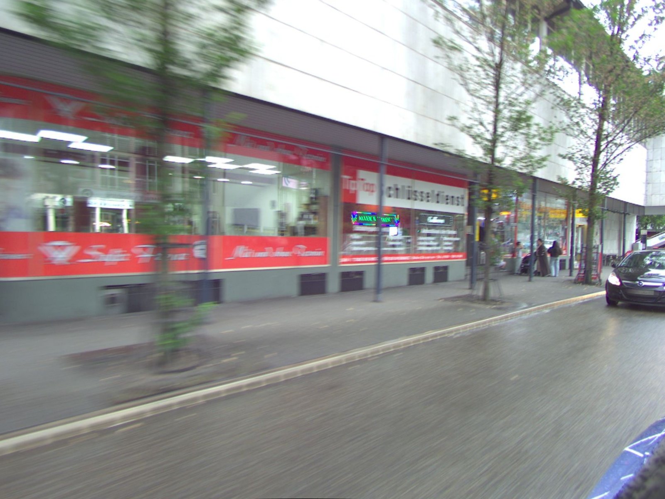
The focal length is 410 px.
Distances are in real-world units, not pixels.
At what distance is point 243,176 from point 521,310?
7875mm

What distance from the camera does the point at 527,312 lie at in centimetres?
933

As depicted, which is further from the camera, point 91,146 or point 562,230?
point 562,230

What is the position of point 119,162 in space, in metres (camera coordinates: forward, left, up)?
(9.44, 5.02, 1.97)

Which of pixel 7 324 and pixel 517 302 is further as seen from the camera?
pixel 517 302

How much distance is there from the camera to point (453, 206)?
576 inches

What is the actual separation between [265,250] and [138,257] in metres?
2.81

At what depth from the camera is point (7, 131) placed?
707cm

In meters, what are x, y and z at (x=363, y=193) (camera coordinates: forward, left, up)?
(11.46, -0.86, 1.48)

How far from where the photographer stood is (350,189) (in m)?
11.1

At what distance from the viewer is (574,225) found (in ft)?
75.9

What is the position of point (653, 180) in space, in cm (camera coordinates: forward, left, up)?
(2747, -2031, 420)

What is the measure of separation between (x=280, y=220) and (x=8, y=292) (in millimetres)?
7084

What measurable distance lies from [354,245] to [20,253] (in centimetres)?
750

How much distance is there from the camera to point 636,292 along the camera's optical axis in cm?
1053

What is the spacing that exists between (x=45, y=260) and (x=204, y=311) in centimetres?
268

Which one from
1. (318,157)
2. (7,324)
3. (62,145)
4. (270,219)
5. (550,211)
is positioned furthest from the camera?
(550,211)

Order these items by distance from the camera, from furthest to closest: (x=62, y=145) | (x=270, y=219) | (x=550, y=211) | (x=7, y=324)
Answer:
(x=550, y=211) > (x=270, y=219) > (x=62, y=145) > (x=7, y=324)

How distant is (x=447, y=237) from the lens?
14586 mm

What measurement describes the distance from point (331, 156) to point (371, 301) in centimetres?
370

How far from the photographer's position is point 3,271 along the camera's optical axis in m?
6.02

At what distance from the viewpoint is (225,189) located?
12.6 meters

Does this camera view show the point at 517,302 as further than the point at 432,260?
No
